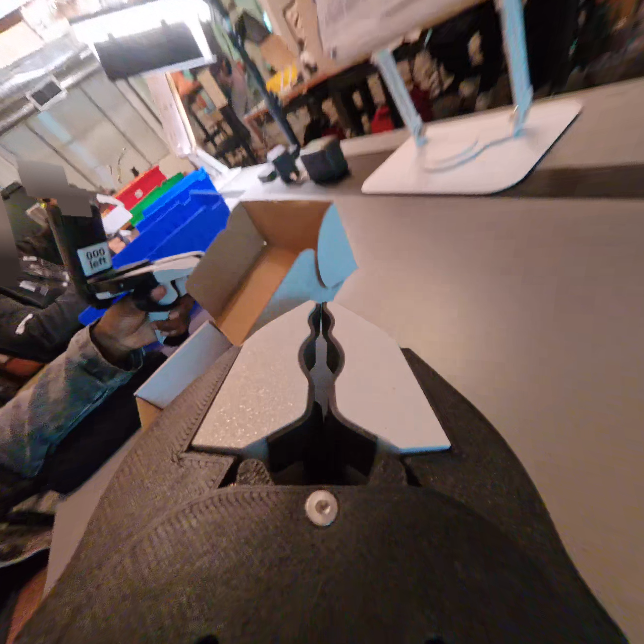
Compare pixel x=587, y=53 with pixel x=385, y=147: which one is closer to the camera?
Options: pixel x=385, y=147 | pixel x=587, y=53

pixel x=385, y=147

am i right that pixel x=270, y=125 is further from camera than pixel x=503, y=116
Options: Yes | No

Yes

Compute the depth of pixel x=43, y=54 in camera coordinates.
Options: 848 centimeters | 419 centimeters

419 centimeters

